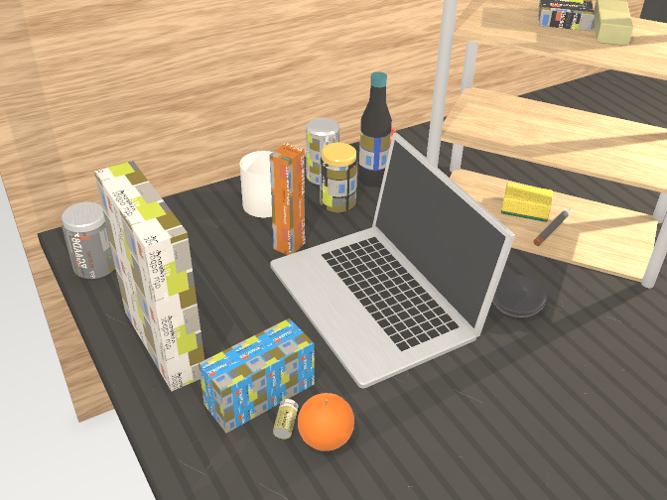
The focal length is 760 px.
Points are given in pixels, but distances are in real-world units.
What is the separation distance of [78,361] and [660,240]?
151.0cm

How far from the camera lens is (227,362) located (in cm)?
104.2

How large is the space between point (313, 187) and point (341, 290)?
0.320 metres

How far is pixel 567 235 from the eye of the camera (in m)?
1.405

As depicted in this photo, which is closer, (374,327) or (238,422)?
(238,422)

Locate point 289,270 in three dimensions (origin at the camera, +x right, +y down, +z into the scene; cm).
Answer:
(-7.6, 3.5, 131.0)

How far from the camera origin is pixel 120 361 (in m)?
1.161

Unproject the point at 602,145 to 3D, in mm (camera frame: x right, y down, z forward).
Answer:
(469, -182, 1298)

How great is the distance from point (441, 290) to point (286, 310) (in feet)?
0.849

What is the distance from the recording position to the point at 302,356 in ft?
3.518

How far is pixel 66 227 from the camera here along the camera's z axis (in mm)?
1241

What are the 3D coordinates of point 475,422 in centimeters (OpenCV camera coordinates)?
(20.4, 24.7, 107.8)

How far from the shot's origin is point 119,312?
4.078 feet

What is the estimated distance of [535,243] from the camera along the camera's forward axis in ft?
4.522

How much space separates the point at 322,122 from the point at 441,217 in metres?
0.383

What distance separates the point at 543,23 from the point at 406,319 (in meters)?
0.531

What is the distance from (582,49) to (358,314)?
54.5cm

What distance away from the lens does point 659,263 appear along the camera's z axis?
1.269 meters

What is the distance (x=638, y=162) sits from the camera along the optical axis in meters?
1.258
